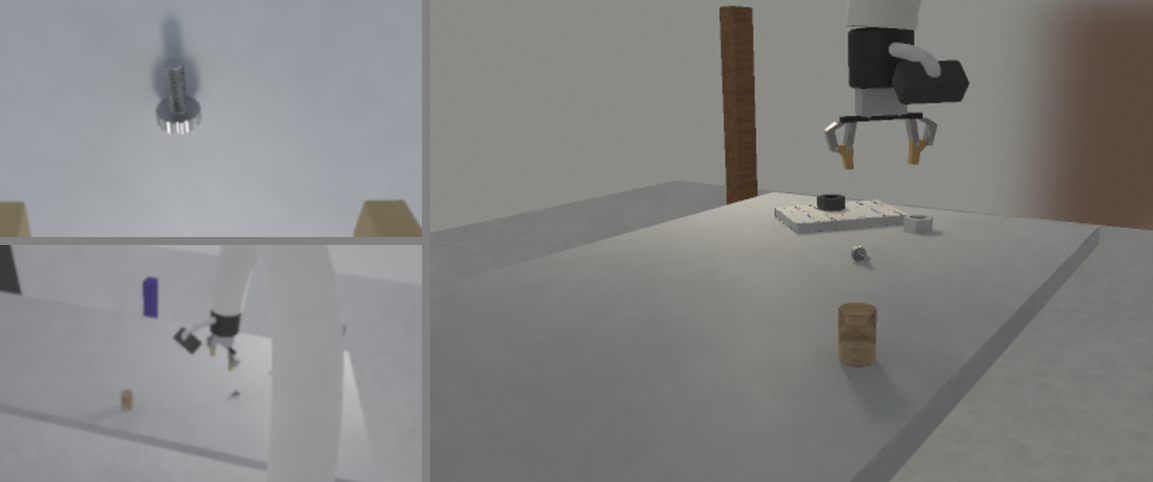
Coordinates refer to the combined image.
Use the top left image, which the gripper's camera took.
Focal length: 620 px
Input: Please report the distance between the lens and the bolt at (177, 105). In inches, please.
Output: 10.1 in
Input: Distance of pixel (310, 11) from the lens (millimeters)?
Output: 247 mm
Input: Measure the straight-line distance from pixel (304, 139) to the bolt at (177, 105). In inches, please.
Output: 2.7 in
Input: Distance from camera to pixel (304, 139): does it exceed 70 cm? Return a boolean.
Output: false
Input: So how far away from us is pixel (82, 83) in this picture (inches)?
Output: 10.3 in
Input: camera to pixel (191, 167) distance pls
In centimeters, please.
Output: 29.9 cm
